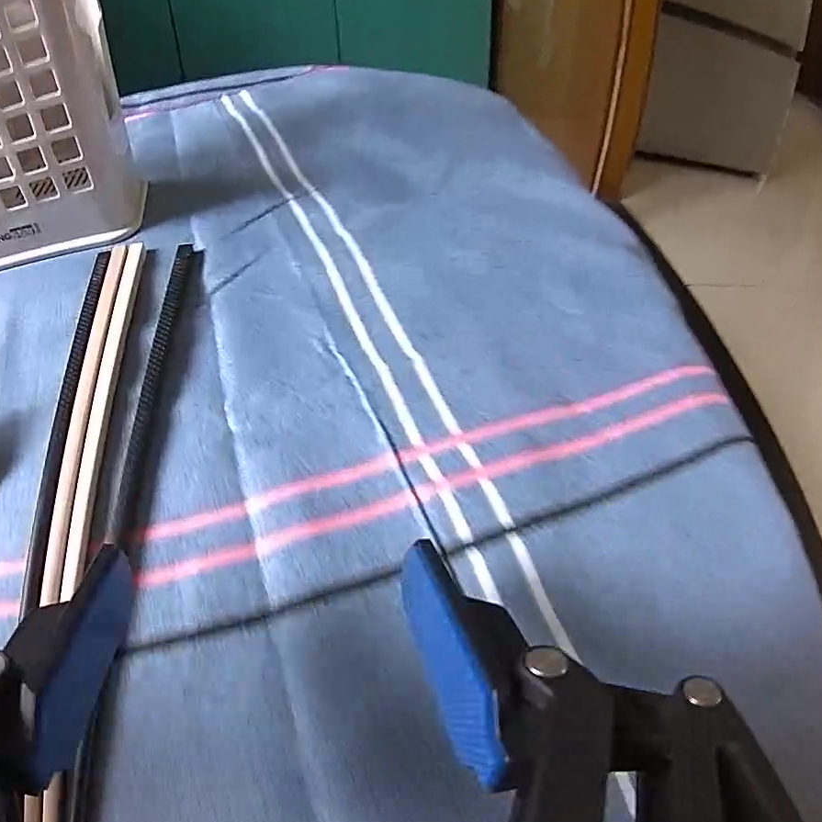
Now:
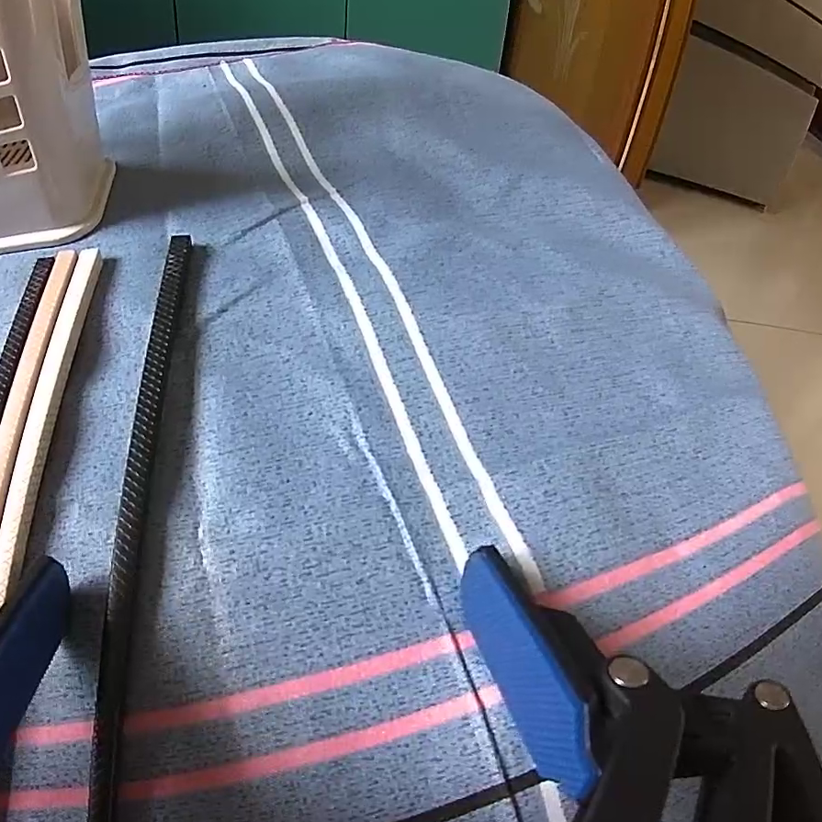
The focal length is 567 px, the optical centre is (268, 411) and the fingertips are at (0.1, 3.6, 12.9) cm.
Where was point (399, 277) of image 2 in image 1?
[359, 241]
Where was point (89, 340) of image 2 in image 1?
[143, 304]
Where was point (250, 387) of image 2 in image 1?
[257, 321]
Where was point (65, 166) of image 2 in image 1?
[113, 185]
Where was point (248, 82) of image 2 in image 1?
[244, 110]
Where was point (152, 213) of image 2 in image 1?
[179, 216]
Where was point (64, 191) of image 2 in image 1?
[114, 203]
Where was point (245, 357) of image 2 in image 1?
[253, 302]
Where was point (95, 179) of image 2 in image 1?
[134, 194]
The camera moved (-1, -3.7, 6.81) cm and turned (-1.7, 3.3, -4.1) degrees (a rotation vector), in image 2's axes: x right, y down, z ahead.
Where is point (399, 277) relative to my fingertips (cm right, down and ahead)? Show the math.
Same point in image 1: (359, 241)
Lens distortion: small
Without the rotation = (359, 241) rotated by (1.7, -3.3, 4.1) degrees = (339, 230)
Parallax in x = 339 - 399 = -60 px
Pixels from centre = 339 - 268 = 71 px
Depth = (focal length * move right - pixels from centre * move ahead) / parallax = (567 * (-1) - 71 * 6.81) / (-60) = (-567 - 483.51) / (-60) = -1050.51 / (-60) = 17.5 cm
Right of the camera ≈ 4.2 cm
Down from the camera ≈ -4.3 cm
From the fingertips = (right, down, depth) - fingertips = (4.2, -4.3, 17.5) - (0.1, 3.6, 12.9) = (4.1, -7.9, 4.6) cm
Would closing now pinch that exact spot? no
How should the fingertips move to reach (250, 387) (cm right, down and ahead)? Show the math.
Same point in image 1: (257, 321)
Lens distortion: small
Without the rotation = (257, 321) rotated by (1.7, -3.3, 4.1) degrees = (231, 302)
Parallax in y = 302 - 387 = -85 px
Pixels from centre = 302 - 411 = -109 px
Depth = (focal length * move down - pixels from centre * move ahead) / parallax = (567 * (-3.7) - (-109) * 6.81) / (-85) = (-2097.9 - (-742.29)) / (-85) = -1355.61 / (-85) = 15.9 cm
Right of the camera = (x - centre x) * depth / focal length = (250 - 268) * 15.9 / 567 = -0.5 cm
Down from the camera = (y - centre y) * depth / focal length = (387 - 411) * 15.9 / 567 = -0.7 cm
From the fingertips = (right, down, depth) - fingertips = (-0.5, -0.7, 15.9) - (0.1, 3.6, 12.9) = (-0.6, -4.3, 3.0) cm
Would closing now pinch that exact spot? no
